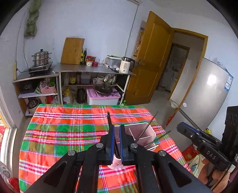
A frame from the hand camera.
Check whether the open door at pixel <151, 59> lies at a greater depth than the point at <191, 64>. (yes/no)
No
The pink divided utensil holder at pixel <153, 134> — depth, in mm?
283 millimetres
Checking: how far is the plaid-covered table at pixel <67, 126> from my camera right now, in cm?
36.2 centimetres
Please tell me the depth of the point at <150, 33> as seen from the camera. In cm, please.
112.6 centimetres
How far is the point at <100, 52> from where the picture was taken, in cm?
136.7 centimetres
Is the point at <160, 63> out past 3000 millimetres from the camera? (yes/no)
No
